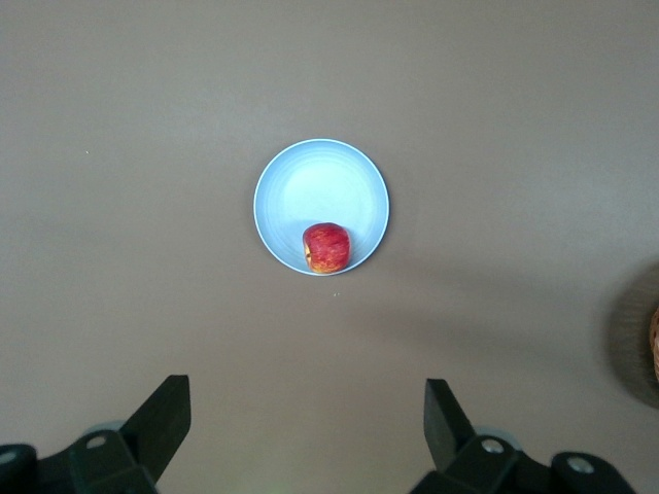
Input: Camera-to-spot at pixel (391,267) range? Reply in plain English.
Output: About 61.4 centimetres from the camera.
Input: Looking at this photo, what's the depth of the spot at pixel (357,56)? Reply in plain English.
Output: The spot at pixel (357,56) sits about 57.6 centimetres away.
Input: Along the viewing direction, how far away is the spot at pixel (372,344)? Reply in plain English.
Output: Approximately 63.4 centimetres.
